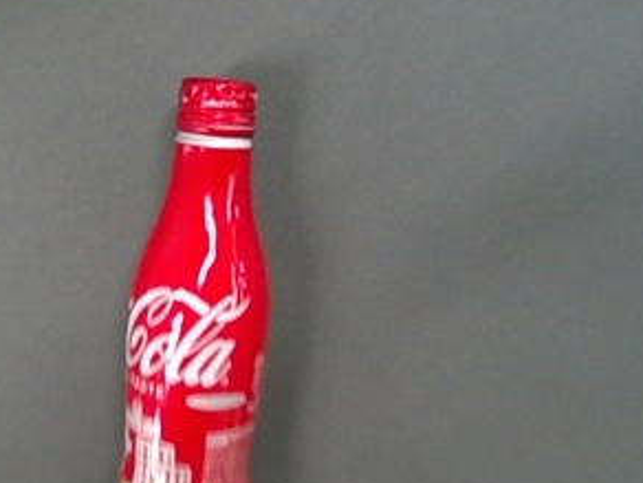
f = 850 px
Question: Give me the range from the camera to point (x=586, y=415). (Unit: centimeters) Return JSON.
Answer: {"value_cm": 36.2}

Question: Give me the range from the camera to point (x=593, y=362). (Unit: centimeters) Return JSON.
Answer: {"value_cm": 35.9}

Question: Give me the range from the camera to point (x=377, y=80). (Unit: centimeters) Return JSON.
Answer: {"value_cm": 33.5}

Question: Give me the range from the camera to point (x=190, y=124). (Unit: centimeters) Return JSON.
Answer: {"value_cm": 28.6}

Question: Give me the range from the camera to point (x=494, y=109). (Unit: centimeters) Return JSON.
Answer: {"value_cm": 34.1}

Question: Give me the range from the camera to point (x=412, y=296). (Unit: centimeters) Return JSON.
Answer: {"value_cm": 34.7}

